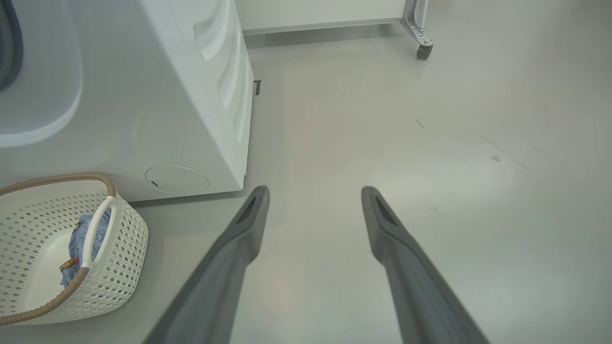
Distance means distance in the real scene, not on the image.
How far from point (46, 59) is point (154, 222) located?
0.34 meters

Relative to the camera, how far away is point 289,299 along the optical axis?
41.5cm

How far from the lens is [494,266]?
0.42 meters

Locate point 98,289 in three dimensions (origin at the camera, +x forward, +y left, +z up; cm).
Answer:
(33.9, 30.6, -15.0)

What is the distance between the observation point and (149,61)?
0.877 ft

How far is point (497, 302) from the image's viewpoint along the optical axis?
389 mm

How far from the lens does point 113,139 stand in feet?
1.16

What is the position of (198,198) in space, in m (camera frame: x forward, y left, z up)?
(0.545, 0.244, -0.019)

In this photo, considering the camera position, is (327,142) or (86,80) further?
(327,142)

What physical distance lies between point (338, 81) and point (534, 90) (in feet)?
2.02

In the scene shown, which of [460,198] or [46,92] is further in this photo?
[460,198]

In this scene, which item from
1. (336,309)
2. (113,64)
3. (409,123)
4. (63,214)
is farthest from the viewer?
(409,123)

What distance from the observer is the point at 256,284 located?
434mm

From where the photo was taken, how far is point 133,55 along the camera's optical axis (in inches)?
10.18

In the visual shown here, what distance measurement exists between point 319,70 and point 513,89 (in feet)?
2.04

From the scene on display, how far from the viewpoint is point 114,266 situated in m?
0.37

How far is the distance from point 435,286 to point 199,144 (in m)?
0.39

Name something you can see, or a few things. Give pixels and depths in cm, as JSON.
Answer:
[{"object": "big white front-loading washing machine", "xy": [201, 95], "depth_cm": 34.4}]
